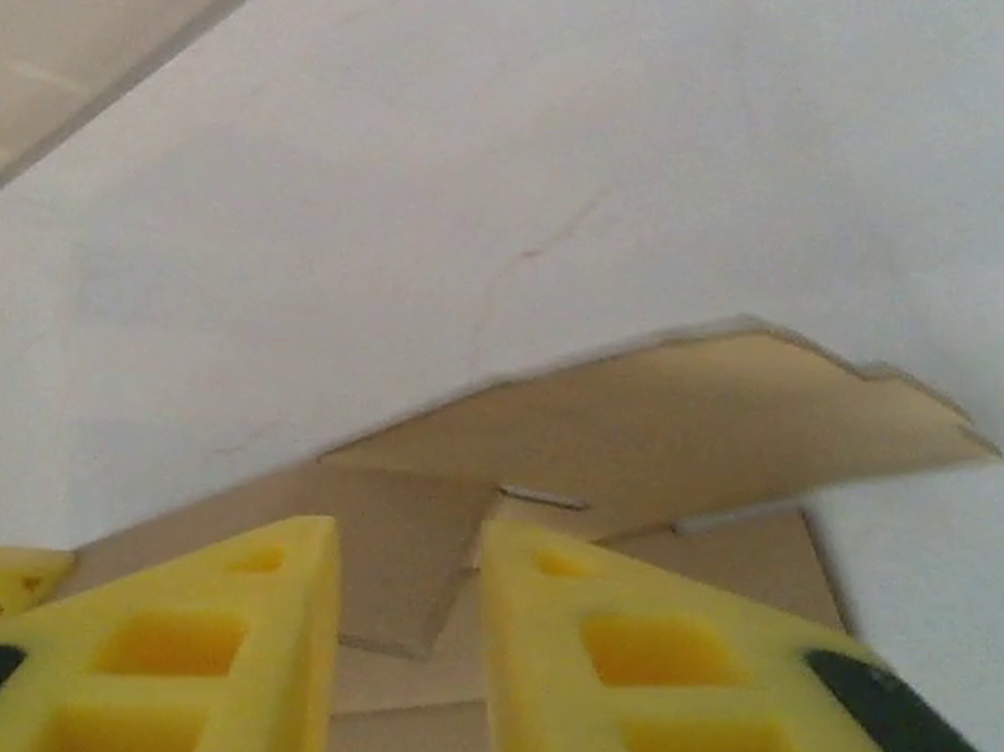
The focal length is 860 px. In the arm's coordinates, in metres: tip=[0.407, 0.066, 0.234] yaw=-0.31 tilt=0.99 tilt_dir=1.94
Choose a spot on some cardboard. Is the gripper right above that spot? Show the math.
Cardboard: pixel (410, 527)
Going straight down, the gripper lands at: (934, 499)
Gap right in the image ≈ -0.057 m
Gap up in the image ≈ -0.002 m
Image right, in the arm's axes = (cos(yaw), sin(yaw)) = (cos(-0.31), sin(-0.31)) = (0.952, -0.305)
Image up, in the arm's axes = (-sin(yaw), cos(yaw)) = (0.305, 0.952)
Move = gap right * image right + gap up * image up = -0.057 * (0.952, -0.305) + (-0.002) * (0.305, 0.952) = (-0.055, 0.015) m
New position = tip + move = (0.407, 0.066) + (-0.055, 0.015) = (0.352, 0.081) m
Length of the move = sqrt((-0.055)^2 + 0.015^2) = 0.057 m
Lined up (within 0.02 m)? 0.057 >= 0.02, so no
